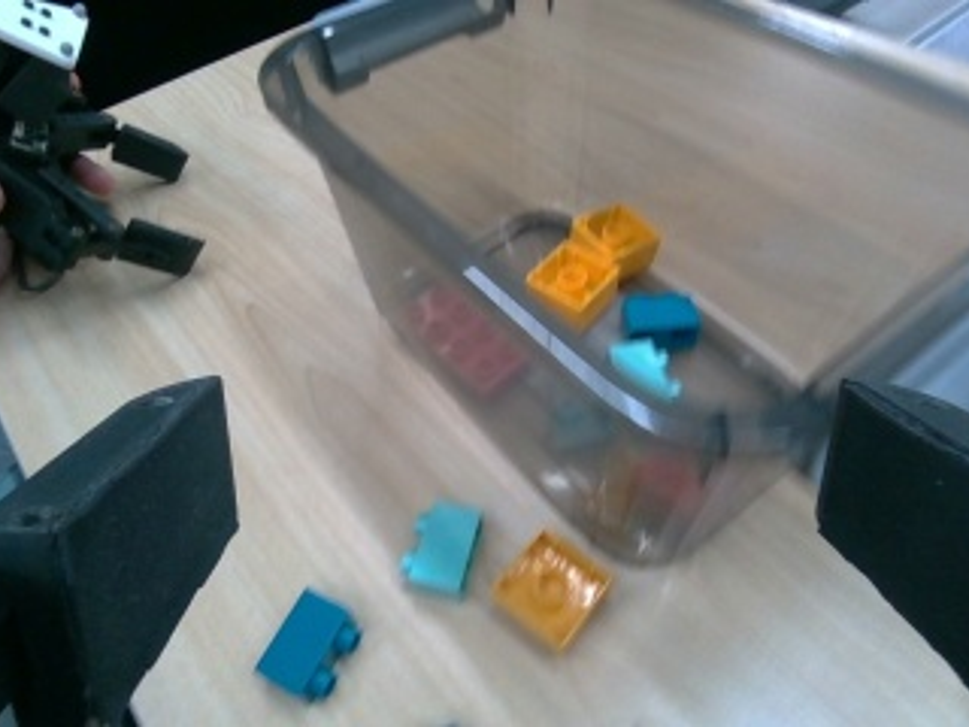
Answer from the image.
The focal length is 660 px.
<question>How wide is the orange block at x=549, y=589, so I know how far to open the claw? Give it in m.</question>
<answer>0.031 m</answer>
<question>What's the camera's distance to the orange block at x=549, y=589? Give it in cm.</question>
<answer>23.5 cm</answer>
